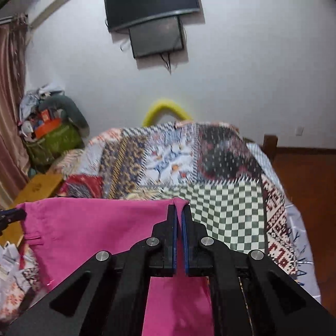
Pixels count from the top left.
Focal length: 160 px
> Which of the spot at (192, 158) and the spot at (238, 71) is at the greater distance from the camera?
spot at (238, 71)
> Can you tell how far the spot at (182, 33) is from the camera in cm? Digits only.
85.4
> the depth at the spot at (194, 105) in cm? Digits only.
122.6
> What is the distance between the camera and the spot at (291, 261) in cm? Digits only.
20.0
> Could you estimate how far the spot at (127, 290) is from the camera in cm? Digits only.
4.7
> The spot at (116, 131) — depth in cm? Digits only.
69.3
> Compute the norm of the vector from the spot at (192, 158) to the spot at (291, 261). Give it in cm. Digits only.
37.7
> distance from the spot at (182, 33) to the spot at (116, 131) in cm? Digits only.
88.6
